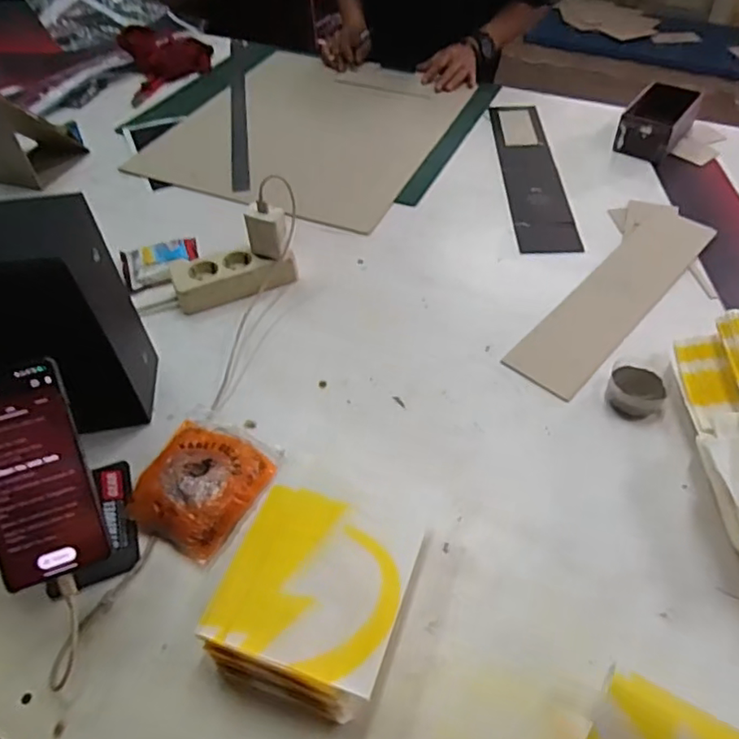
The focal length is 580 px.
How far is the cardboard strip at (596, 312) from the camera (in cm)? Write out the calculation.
Endpoints: (677, 213), (536, 384)
Actual span ≈ 28.7 cm
Apparent span = sqrt((677 - 536)^2 + (384 - 213)^2) = 222 px
Depth = focal length * actual span / apparent span = 580 * 28.7 / 222 = 75.0 cm
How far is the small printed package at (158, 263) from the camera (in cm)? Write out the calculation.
Endpoints: (122, 272), (198, 255)
Actual span ≈ 10.6 cm
Apparent span = sqrt((198 - 122)^2 + (272 - 255)^2) = 78 px
Depth = focal length * actual span / apparent span = 580 * 10.6 / 78 = 78.8 cm
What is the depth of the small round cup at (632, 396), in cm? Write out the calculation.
Endpoints: (605, 393), (666, 393)
Actual span ≈ 6.6 cm
Apparent span = 666 - 605 = 61 px
Depth = focal length * actual span / apparent span = 580 * 6.6 / 61 = 62.8 cm
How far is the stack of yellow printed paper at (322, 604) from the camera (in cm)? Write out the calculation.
Endpoints: (350, 503), (270, 694)
Actual span ≈ 16.8 cm
Apparent span = sqrt((350 - 270)^2 + (694 - 503)^2) = 207 px
Depth = focal length * actual span / apparent span = 580 * 16.8 / 207 = 47.1 cm
